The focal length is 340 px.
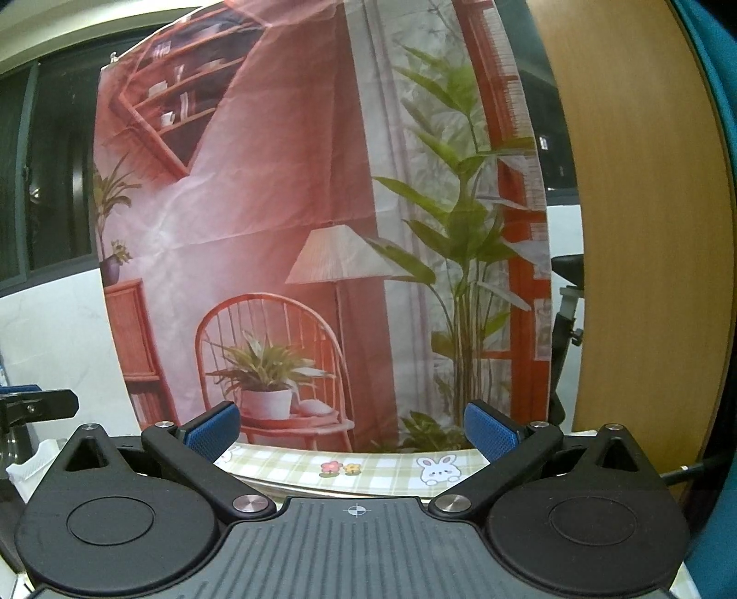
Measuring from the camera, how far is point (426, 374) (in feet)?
2.827

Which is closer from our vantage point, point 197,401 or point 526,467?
point 526,467

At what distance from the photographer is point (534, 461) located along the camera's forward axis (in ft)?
0.236

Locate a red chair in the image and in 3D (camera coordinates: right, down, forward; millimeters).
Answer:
(329, 427), at (-71, 294, 940)

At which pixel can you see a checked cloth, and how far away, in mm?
[387, 465], 658 mm

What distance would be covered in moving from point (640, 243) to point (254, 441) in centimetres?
110.1

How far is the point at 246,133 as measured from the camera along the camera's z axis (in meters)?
0.775

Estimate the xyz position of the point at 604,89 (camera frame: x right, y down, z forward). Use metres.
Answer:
(0.474, -0.442, 0.406)

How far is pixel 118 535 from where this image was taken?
43 millimetres

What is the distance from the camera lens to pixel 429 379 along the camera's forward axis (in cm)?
86.4

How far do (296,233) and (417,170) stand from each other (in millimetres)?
330

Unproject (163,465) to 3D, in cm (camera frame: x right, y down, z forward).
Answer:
(-5.0, 3.7, 7.4)

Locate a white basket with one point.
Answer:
[32,465]

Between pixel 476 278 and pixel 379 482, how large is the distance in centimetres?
50.8

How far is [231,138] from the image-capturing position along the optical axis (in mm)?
784

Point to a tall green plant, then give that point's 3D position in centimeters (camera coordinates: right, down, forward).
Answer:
[464, 239], at (26.1, -19.6, 77.1)

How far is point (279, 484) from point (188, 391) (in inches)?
21.94

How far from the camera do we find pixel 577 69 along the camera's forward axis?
0.441m

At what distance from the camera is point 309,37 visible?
687 mm

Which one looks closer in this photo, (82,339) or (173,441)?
(173,441)

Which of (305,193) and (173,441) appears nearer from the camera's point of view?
(173,441)
